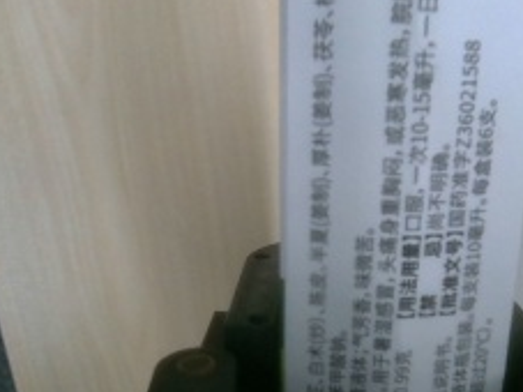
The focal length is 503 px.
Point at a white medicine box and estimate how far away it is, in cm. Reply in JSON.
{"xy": [408, 146], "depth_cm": 6.0}
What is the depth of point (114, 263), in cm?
24.3
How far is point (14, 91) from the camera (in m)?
0.222
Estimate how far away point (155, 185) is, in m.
0.238
